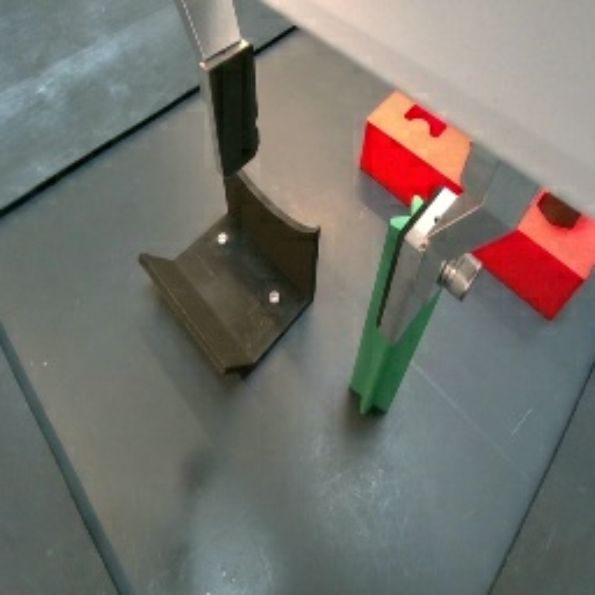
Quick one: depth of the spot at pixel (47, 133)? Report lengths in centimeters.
40.9 centimeters
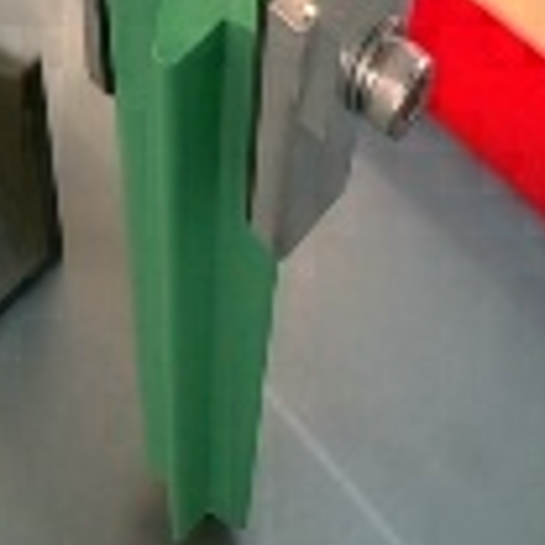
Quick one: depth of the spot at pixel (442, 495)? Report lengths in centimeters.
27.4 centimeters
